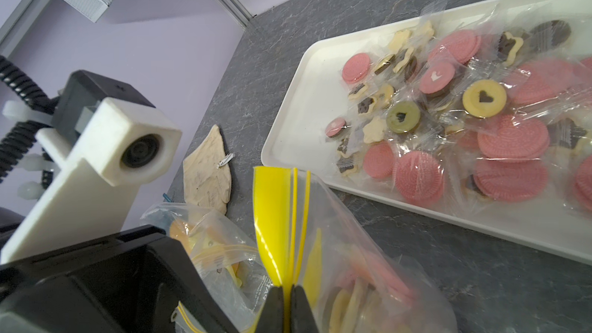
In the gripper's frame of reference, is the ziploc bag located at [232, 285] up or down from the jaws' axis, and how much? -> down: 22 cm
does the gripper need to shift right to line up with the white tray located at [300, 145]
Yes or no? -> yes
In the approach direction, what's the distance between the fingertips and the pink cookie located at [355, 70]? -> 32 cm
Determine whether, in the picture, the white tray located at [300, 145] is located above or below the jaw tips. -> above
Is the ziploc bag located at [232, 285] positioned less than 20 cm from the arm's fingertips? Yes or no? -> no
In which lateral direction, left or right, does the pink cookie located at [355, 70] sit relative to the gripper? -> right
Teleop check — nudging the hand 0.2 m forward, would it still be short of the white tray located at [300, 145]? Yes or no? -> yes
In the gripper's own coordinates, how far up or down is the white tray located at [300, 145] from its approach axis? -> down: 7 cm
